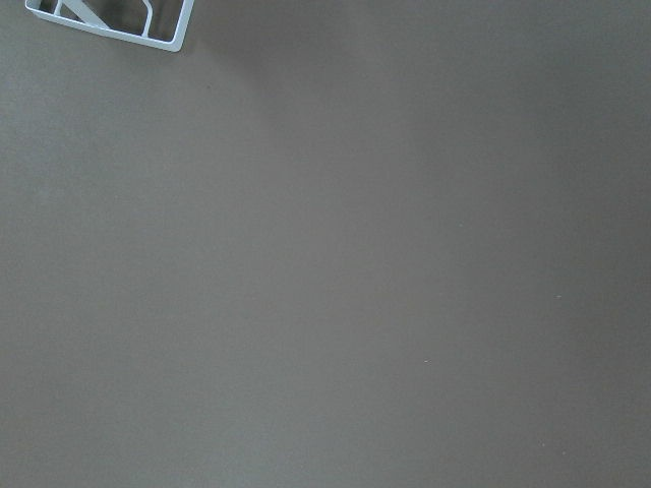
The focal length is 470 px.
What's the depth to pixel (x=165, y=17)?
Answer:
39.0cm.
Determine the distance from pixel (x=303, y=199) to pixel (x=569, y=447).
Answer:
27.9cm.
camera to pixel (x=208, y=357) distance pls
Answer:
37.9cm.
What's the 3D distance pixel (x=165, y=17) to pixel (x=547, y=144)?
Answer:
32.5cm.
If you stretched a string from pixel (x=23, y=342) straight to pixel (x=330, y=243), how long would it be?
Answer:
26.6cm.
depth of pixel (x=569, y=447)
Answer:
35.8cm.
